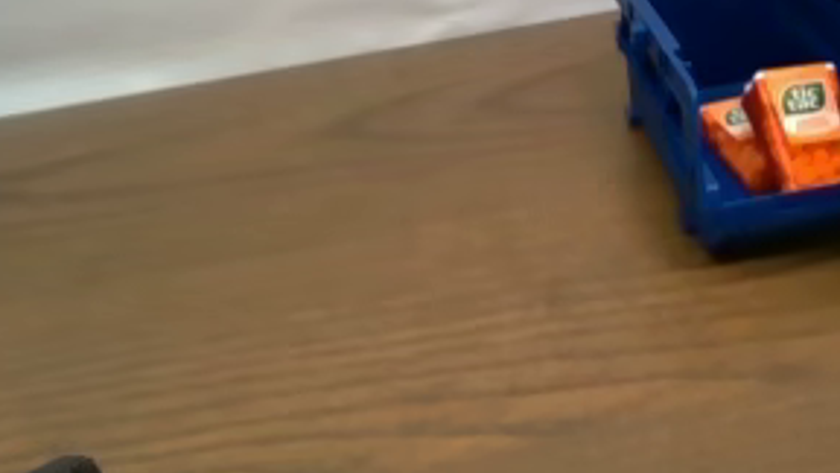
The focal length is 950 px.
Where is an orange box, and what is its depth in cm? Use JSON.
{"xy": [797, 112], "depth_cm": 39.4}
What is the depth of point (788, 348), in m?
0.35
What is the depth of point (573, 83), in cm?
54.8
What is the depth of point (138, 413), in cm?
35.7
